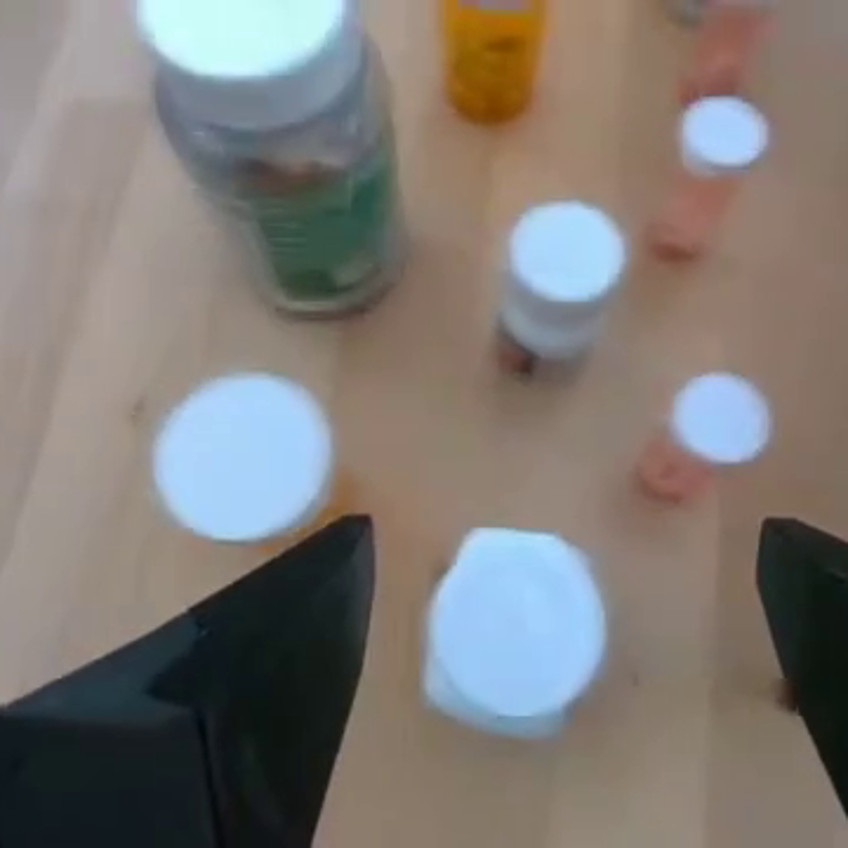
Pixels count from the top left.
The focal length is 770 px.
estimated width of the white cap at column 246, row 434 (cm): 4
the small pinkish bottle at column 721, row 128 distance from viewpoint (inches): 9
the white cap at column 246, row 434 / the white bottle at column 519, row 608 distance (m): 0.08
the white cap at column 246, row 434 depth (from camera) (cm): 19
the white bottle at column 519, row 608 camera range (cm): 17
